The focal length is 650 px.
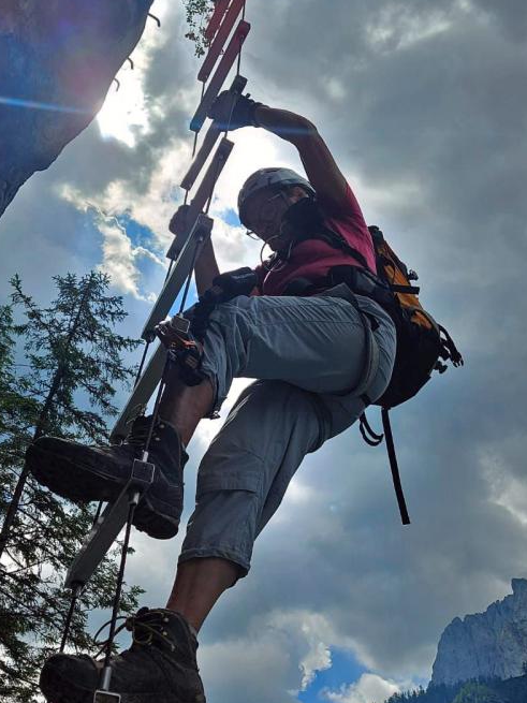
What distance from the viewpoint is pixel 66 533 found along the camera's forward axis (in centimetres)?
1391

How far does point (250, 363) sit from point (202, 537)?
835 mm

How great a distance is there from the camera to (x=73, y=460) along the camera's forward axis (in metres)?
2.43

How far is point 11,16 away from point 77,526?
11.3 metres

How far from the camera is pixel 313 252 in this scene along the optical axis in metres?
4.02

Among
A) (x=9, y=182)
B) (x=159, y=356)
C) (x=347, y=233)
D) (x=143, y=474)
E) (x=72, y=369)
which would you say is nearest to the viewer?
(x=143, y=474)

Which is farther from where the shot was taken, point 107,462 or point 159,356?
point 159,356

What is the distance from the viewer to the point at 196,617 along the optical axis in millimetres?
2785

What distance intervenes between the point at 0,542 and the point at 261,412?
11.9 metres

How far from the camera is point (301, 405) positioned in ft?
12.2

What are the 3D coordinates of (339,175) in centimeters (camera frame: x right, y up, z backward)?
(49, 114, -421)

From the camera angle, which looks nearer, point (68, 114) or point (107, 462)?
point (107, 462)

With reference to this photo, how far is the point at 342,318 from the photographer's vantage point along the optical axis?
3.49 m

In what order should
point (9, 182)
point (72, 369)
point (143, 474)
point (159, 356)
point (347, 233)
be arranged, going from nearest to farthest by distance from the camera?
point (143, 474)
point (159, 356)
point (347, 233)
point (9, 182)
point (72, 369)

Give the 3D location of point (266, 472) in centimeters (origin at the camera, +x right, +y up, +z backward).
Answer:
(1, -60, -335)

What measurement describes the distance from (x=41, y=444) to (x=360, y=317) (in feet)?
6.00

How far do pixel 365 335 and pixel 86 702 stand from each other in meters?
2.25

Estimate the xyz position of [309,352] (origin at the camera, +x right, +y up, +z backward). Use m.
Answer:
(0.24, 0.00, -3.40)

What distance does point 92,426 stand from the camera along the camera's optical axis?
15.3 m

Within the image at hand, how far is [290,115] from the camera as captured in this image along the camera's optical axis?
431 centimetres

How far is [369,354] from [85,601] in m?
12.8

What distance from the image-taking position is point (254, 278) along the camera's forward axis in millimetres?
3262
